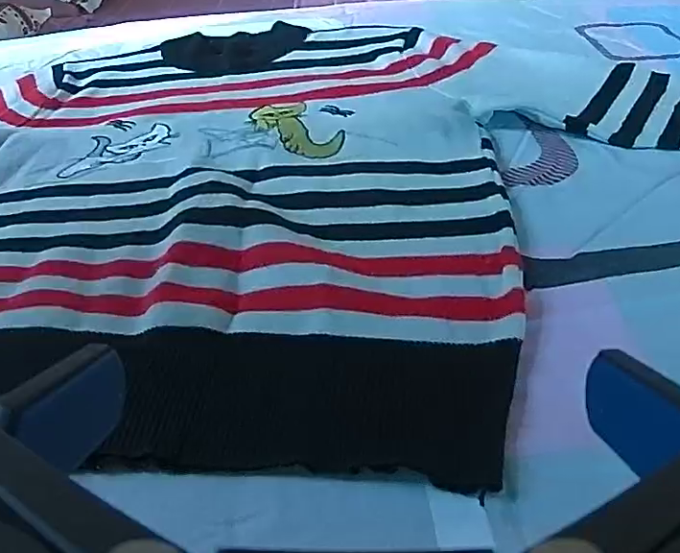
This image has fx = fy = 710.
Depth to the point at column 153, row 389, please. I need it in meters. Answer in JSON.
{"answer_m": 0.360}
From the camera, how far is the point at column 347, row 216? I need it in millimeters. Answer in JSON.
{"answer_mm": 472}
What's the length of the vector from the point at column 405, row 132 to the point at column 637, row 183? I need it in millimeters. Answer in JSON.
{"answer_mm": 187}
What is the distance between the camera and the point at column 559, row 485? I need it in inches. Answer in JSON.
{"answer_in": 12.0}
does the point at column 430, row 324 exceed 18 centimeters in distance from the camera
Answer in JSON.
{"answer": true}
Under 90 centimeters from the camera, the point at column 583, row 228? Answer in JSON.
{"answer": true}
